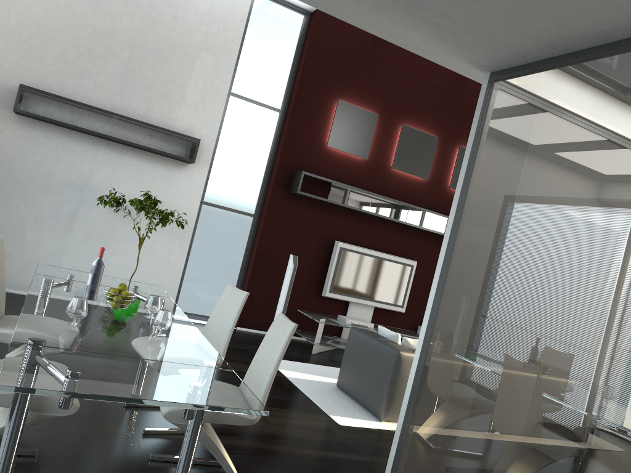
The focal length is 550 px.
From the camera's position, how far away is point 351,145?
25.6 ft

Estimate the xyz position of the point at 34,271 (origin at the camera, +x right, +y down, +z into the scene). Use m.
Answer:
(-3.26, 0.41, 6.33)

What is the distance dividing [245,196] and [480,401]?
5179 millimetres

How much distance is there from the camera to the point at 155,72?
6.66m

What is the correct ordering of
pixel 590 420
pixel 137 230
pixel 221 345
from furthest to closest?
pixel 137 230 → pixel 221 345 → pixel 590 420

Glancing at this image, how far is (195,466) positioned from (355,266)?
16.3 feet

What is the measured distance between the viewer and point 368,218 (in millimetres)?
8083

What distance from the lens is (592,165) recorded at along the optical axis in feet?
8.48

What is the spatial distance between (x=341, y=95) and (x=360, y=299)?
293 centimetres

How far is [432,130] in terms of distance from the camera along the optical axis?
8.40 m

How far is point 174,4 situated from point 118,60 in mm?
983

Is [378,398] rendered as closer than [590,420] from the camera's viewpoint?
No

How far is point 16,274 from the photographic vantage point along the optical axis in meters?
6.26

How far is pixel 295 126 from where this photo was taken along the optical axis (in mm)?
7478

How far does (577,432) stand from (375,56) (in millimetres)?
6523

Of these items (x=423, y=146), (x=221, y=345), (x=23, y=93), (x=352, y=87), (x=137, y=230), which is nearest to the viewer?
(x=221, y=345)

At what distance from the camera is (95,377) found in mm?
1993

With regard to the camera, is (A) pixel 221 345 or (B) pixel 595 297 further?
(A) pixel 221 345

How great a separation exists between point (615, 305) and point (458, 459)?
47.0 inches

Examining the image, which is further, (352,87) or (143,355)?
(352,87)

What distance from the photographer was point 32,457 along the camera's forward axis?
109 inches

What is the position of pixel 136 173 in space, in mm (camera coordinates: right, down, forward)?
(-2190, -773, 6686)

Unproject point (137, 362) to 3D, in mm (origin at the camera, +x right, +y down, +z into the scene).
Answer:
(-750, 532, 2305)
